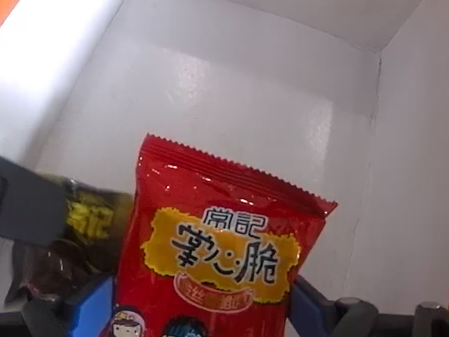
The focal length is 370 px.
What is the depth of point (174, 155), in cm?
13.9
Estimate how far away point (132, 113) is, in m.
0.239
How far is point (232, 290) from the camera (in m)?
0.129
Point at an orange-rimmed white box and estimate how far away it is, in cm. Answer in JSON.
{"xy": [254, 23], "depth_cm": 26.3}
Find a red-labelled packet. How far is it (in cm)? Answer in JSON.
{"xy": [218, 241], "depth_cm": 13.4}
